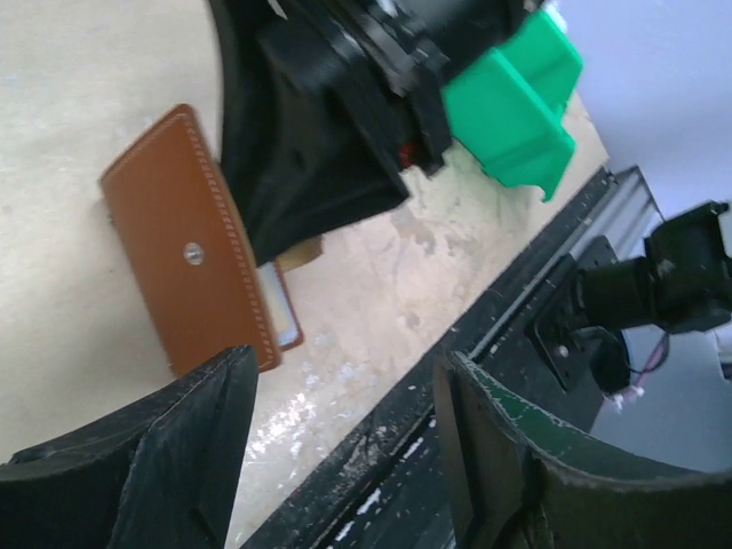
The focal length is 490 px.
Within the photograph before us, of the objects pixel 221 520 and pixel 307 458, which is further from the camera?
pixel 307 458

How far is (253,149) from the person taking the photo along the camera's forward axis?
19.2 cm

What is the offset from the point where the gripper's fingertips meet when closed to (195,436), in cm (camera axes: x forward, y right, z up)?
(-5.0, -2.8, -0.7)

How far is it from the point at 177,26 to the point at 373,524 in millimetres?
308

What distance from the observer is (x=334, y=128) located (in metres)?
0.140

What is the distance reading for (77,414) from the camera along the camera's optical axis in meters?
0.207

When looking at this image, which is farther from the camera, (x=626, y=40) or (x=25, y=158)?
(x=626, y=40)

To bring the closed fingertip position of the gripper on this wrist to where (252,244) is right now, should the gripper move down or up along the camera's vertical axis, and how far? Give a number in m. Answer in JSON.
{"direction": "up", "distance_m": 0.037}

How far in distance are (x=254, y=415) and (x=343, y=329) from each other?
76mm

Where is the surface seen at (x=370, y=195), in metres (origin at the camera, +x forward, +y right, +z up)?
(0.198, 0.002, 0.032)

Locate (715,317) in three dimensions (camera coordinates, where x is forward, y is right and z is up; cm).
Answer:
(37.0, 26.5, -3.3)

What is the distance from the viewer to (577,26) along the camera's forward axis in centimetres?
63.3

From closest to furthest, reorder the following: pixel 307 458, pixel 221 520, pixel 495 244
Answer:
pixel 221 520, pixel 307 458, pixel 495 244

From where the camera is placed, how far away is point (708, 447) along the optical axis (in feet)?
1.899

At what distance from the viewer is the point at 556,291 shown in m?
0.450

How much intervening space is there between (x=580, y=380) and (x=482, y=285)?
5.28 inches

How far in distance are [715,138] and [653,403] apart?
33.7 centimetres

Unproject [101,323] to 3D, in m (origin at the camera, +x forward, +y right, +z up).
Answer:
(0.221, -0.119, -0.022)

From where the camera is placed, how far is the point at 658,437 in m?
0.507

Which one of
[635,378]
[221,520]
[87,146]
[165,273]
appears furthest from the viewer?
[635,378]

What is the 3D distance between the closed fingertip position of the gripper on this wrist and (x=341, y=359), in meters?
0.152

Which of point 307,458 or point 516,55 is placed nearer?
point 307,458

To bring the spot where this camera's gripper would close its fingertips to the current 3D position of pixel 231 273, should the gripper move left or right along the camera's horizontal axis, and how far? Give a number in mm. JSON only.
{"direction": "left", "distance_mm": 43}

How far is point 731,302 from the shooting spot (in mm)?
357

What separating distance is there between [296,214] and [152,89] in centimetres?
13.7

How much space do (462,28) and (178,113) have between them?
0.103 metres

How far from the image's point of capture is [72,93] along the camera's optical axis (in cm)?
23.9
